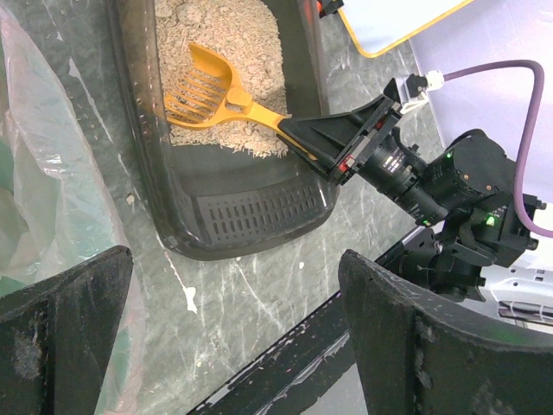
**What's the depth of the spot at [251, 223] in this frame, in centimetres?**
42.7

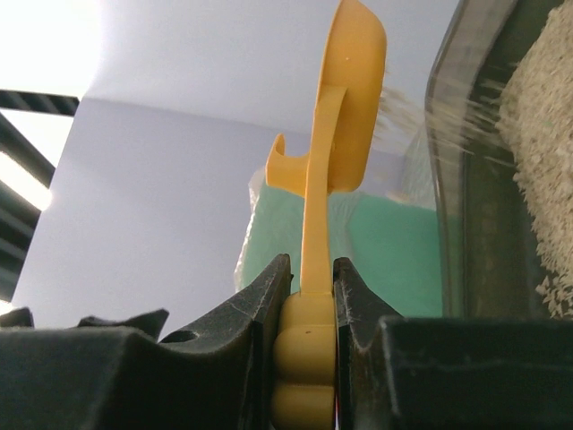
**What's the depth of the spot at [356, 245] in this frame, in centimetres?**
38.1

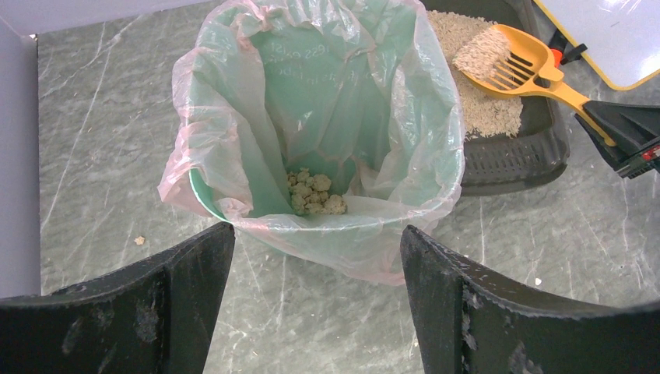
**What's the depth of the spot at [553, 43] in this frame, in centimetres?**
60.0

